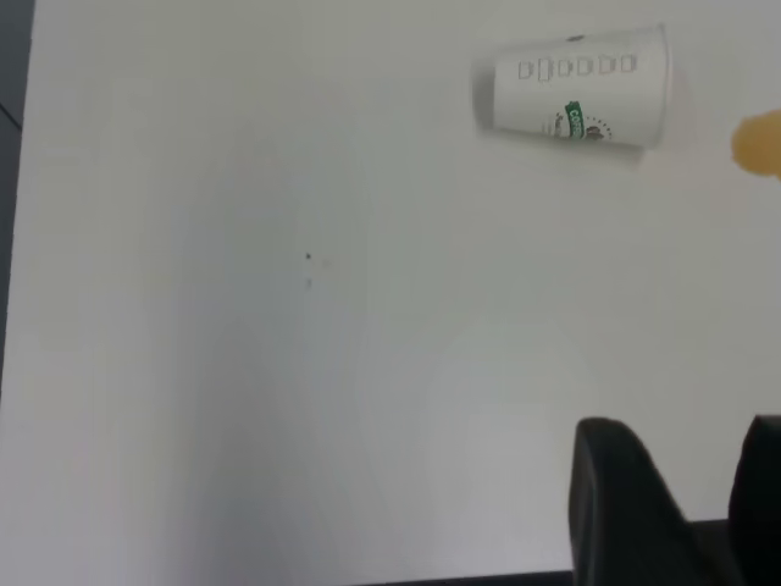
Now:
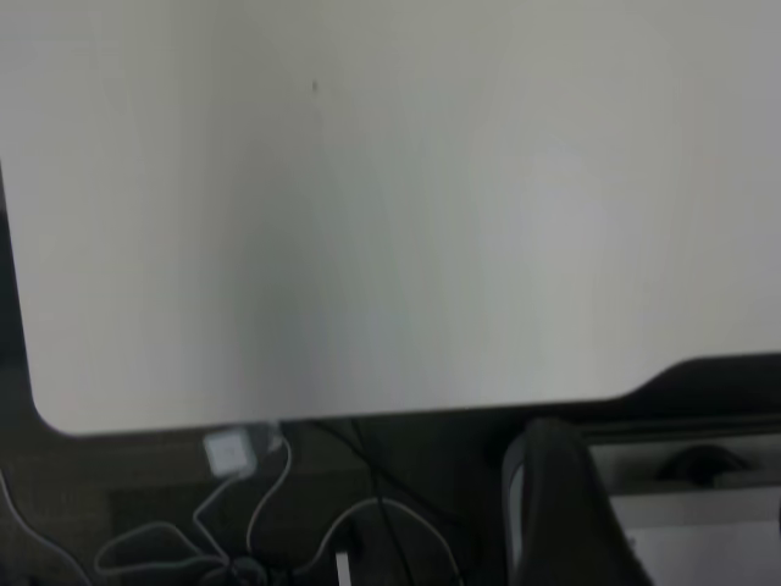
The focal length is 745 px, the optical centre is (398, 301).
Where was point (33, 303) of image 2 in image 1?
[10, 454]
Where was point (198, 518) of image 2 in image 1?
out of view
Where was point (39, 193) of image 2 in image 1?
[39, 348]
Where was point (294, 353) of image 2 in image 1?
[270, 511]
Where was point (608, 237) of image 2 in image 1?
[576, 399]
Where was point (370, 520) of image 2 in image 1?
out of view
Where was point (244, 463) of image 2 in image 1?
out of view
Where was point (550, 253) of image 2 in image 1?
[524, 413]
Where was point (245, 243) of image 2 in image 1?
[232, 398]
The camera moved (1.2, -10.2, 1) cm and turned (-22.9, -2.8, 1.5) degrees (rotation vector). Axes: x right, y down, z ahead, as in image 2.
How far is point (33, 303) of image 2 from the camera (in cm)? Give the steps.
Same point in image 1: (10, 454)
Lens distortion: small
Without the rotation = (10, 454) rotated by (22.9, 2.8, -1.5) degrees = (57, 162)
Shift in y = 162 - 303 = -141 px
Pixels from centre = 162 - 301 = -139 px
Depth = (focal length · move down - pixels from centre · move ahead) / shift = (745 · (-10.2) - (-139) · 1) / (-141) = (-7599 - (-139)) / (-141) = -7460 / (-141) = 52.9 cm
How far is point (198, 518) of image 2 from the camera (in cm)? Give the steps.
Same point in image 1: out of view, so can't triangulate
Estimated depth ≈ 151.7 cm
